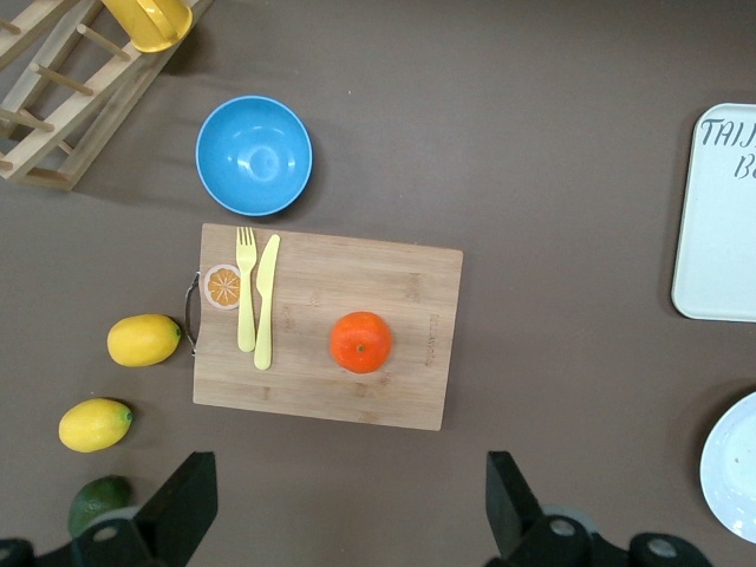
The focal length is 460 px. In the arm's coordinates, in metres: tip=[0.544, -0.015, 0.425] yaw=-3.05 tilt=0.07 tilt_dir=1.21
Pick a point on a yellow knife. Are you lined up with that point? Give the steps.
Yellow knife: at (266, 271)
Where the gripper would land: (384, 287)
Offset right in the picture ~ -0.146 m
Offset up in the picture ~ 0.023 m
Picture right, in the arm's axes = (cos(yaw), sin(yaw)) = (cos(-3.05), sin(-3.05)) = (-0.996, -0.091)
Picture up, in the arm's axes = (-sin(yaw), cos(yaw)) = (0.091, -0.996)
Move = offset right * picture right + offset up * picture up = -0.146 * (-0.996, -0.091) + 0.023 * (0.091, -0.996) = (0.148, -0.010) m
Target = tip + move = (0.544, -0.015) + (0.148, -0.010) = (0.692, -0.025) m
Length of the move = sqrt(0.148**2 + (-0.010)**2) = 0.148 m
Lined up (within 0.02 m)? 0.148 >= 0.02, so no
